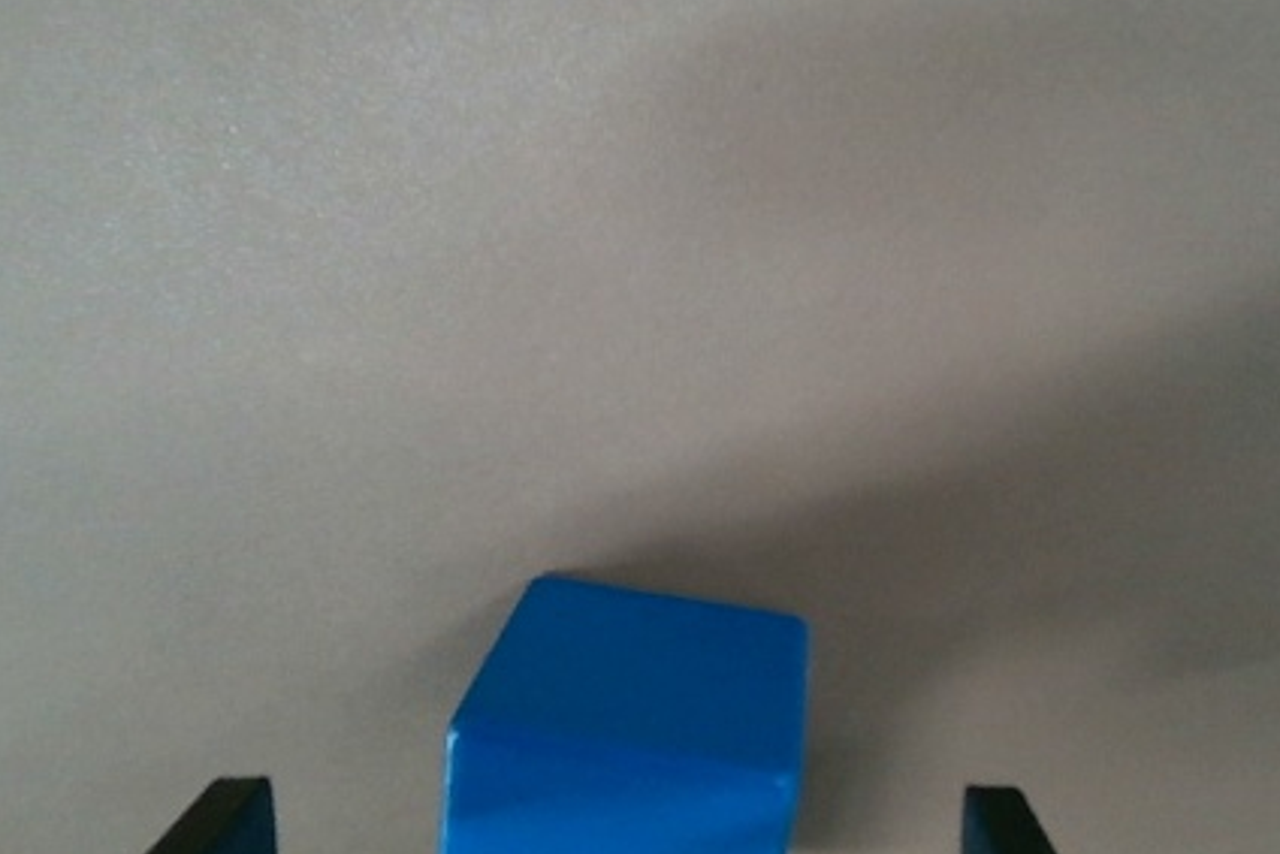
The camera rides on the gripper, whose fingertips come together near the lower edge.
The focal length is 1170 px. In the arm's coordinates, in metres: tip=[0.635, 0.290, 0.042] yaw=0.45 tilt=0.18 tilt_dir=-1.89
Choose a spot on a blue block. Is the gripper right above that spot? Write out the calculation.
Blue block: at (623, 807)
Where the gripper would land: (631, 815)
Gap right in the image ≈ 0.001 m
Gap up in the image ≈ 0.004 m
Image right, in the arm's axes = (cos(yaw), sin(yaw)) = (cos(0.45), sin(0.45)) = (0.900, 0.435)
Image up, in the arm's axes = (-sin(yaw), cos(yaw)) = (-0.435, 0.900)
Move = gap right · image right + gap up · image up = 0.001 · (0.900, 0.435) + 0.004 · (-0.435, 0.900) = (-0.001, 0.004) m
New position = tip + move = (0.635, 0.290) + (-0.001, 0.004) = (0.634, 0.294) m
Distance to move = √((-0.001)² + 0.004²) = 0.004 m
Lined up (within 0.02 m)? 0.004 < 0.02, so yes
